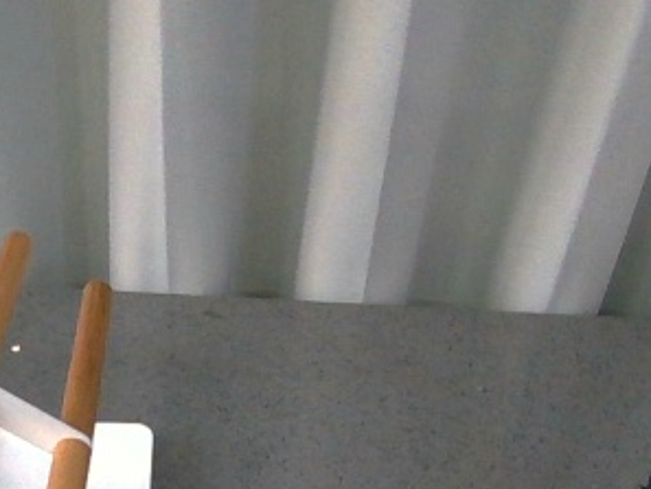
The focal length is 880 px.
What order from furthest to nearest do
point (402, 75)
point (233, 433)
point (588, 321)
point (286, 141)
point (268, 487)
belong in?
1. point (588, 321)
2. point (286, 141)
3. point (402, 75)
4. point (233, 433)
5. point (268, 487)

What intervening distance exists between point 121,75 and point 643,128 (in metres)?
0.35

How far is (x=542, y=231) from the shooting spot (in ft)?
2.22

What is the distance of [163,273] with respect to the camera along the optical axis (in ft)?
2.11

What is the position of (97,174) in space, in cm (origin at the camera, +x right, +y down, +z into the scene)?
(-16.9, -5.2, 63.7)

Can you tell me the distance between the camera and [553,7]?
609 mm

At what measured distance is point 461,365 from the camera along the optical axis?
0.62 meters

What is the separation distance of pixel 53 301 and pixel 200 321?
112 millimetres

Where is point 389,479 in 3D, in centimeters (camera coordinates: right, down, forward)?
(3.6, 13.5, 50.5)

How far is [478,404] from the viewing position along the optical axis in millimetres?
586

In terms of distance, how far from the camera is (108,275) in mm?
675

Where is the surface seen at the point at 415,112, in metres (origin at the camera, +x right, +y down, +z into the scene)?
(0.059, -0.089, 0.621)

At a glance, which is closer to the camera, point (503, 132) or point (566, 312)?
point (503, 132)

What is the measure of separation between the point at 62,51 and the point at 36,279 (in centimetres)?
18.0

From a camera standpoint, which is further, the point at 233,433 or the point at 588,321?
the point at 588,321

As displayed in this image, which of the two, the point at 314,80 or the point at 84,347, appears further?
the point at 314,80

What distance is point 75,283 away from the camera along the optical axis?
695 mm

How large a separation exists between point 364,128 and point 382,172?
3.7cm

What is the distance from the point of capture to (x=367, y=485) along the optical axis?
1.636 ft

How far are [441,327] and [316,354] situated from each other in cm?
10.7

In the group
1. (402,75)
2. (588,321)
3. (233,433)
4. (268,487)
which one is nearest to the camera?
(268,487)

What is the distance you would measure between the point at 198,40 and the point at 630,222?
1.150 feet

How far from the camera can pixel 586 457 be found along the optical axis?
551mm
